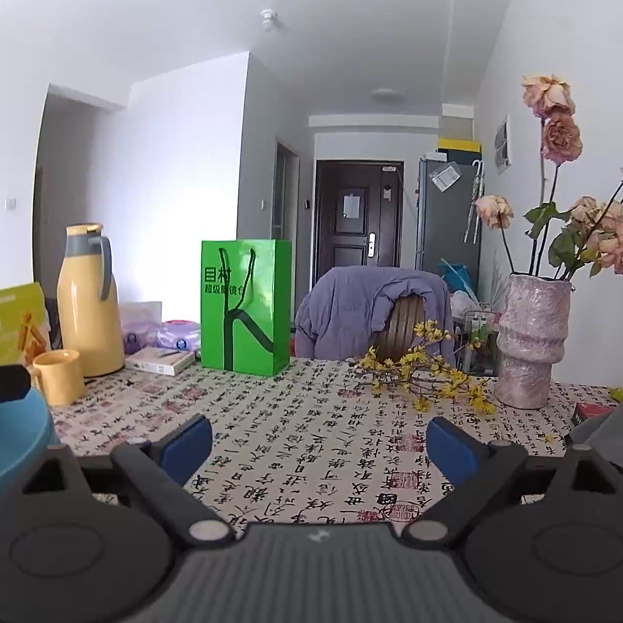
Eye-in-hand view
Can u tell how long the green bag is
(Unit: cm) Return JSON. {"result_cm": 27.3}
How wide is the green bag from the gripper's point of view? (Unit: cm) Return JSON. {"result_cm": 19.0}
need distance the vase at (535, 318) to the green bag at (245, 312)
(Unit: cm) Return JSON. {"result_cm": 55.2}
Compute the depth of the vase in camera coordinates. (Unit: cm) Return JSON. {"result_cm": 57.1}
